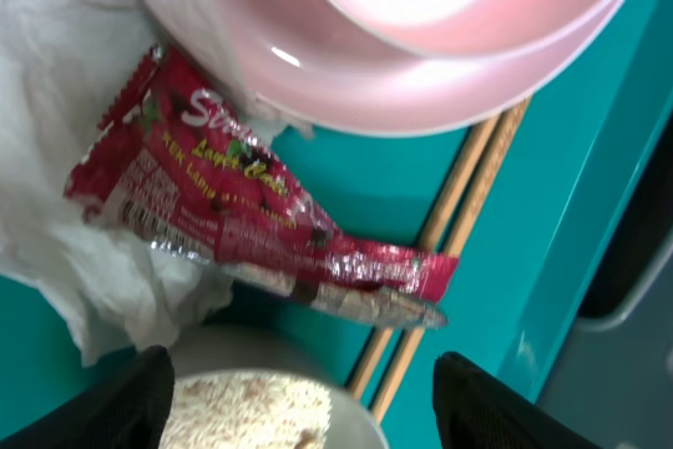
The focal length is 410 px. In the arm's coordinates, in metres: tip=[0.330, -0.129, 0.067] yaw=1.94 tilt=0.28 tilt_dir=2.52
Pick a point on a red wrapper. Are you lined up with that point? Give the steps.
Red wrapper: pixel (181, 178)
Spot straight below the gripper: (262, 258)
Offset right in the picture ≈ -0.026 m
Offset up in the picture ≈ 0.038 m
Picture right, in the arm's axes = (cos(yaw), sin(yaw)) = (cos(1.94), sin(1.94)) = (-0.361, 0.933)
Picture up, in the arm's axes = (-sin(yaw), cos(yaw)) = (-0.933, -0.361)
Move = offset right × picture right + offset up × picture up = -0.026 × (-0.361, 0.933) + 0.038 × (-0.933, -0.361) = (-0.026, -0.038) m
Target = tip + move = (0.330, -0.129) + (-0.026, -0.038) = (0.304, -0.167) m
Length of the move = √((-0.026)² + (-0.038)²) = 0.046 m
Lined up (within 0.02 m)? 0.046 ≥ 0.02, so no
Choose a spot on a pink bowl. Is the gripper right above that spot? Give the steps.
Pink bowl: pixel (446, 29)
Spot straight below the gripper: (262, 258)
Offset right in the picture ≈ 0.063 m
Offset up in the picture ≈ 0.084 m
Picture right, in the arm's axes = (cos(yaw), sin(yaw)) = (cos(1.94), sin(1.94)) = (-0.361, 0.933)
Picture up, in the arm's axes = (-sin(yaw), cos(yaw)) = (-0.933, -0.361)
Move = offset right × picture right + offset up × picture up = 0.063 × (-0.361, 0.933) + 0.084 × (-0.933, -0.361) = (-0.101, 0.028) m
Target = tip + move = (0.330, -0.129) + (-0.101, 0.028) = (0.229, -0.101) m
Length of the move = √((-0.101)² + 0.028²) = 0.105 m
Lined up (within 0.02 m)? 0.105 ≥ 0.02, so no
